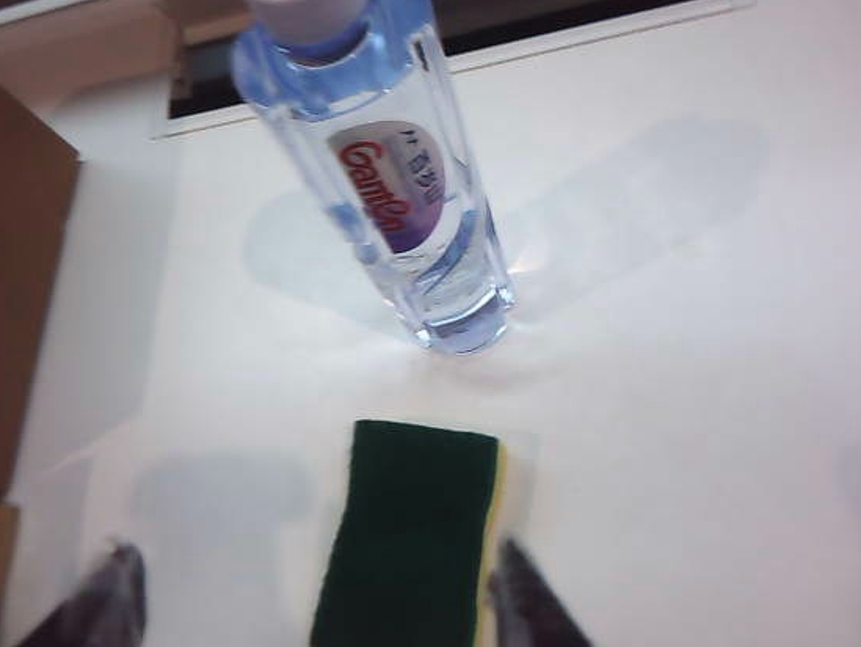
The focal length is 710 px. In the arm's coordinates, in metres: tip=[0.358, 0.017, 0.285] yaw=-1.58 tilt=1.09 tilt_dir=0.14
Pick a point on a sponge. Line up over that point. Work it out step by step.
Sponge: at (403, 575)
Spot straight below the gripper: (534, 643)
Offset right in the image ≈ -0.051 m
Offset up in the image ≈ 0.024 m
Image right, in the arm's axes = (cos(yaw), sin(yaw)) = (cos(-1.58), sin(-1.58)) = (-0.009, -1.000)
Image up, in the arm's axes = (-sin(yaw), cos(yaw)) = (1.000, -0.009)
Move = offset right × image right + offset up × image up = -0.051 × (-0.009, -1.000) + 0.024 × (1.000, -0.009) = (0.024, 0.051) m
New position = tip + move = (0.358, 0.017) + (0.024, 0.051) = (0.382, 0.068) m
Length of the move = √(0.024² + 0.051²) = 0.056 m
Lined up before moving (within 0.02 m)? 0.056 ≥ 0.02, so no
